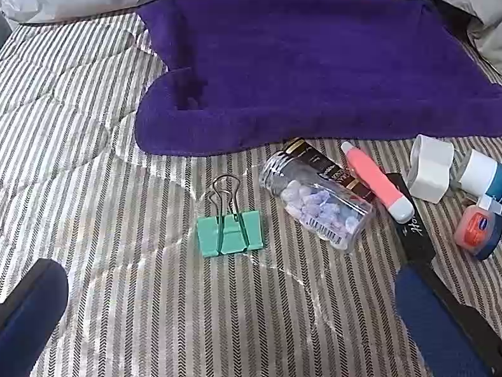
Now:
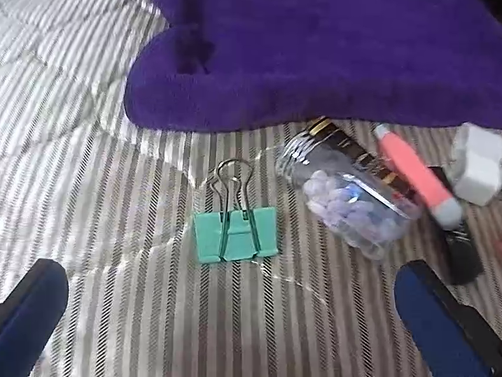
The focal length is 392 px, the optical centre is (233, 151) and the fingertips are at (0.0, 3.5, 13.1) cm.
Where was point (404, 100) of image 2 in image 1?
[371, 119]
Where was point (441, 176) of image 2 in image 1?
[398, 180]
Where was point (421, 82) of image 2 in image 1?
[386, 102]
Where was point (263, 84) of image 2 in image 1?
[249, 114]
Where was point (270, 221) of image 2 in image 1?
[256, 222]
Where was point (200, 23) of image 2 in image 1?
[193, 64]
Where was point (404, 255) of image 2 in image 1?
[368, 246]
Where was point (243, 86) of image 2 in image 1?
[232, 117]
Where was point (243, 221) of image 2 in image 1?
[234, 223]
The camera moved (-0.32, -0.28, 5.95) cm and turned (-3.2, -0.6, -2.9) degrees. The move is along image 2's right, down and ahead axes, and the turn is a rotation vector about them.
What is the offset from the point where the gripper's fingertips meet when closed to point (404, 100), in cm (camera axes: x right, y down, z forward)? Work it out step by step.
In image 1: (371, 119)
Lens distortion: too large to triangulate
Estimated depth ≈ 24.7 cm
Right of the camera ≈ 11.7 cm
Down from the camera ≈ -3.4 cm
Offset = (right, down, depth) - fingertips = (11.7, -3.4, 24.7) - (0.0, 3.5, 13.1) = (11.7, -6.9, 11.6) cm
Is that point where the fingertips would close? no
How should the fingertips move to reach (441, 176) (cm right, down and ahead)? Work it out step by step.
In image 1: (398, 180)
Lens distortion: too large to triangulate
Estimated depth ≈ 22.6 cm
Right of the camera ≈ 13.4 cm
Down from the camera ≈ 1.6 cm
Offset = (right, down, depth) - fingertips = (13.4, 1.6, 22.6) - (0.0, 3.5, 13.1) = (13.4, -1.9, 9.5) cm
Is that point where the fingertips would close? no
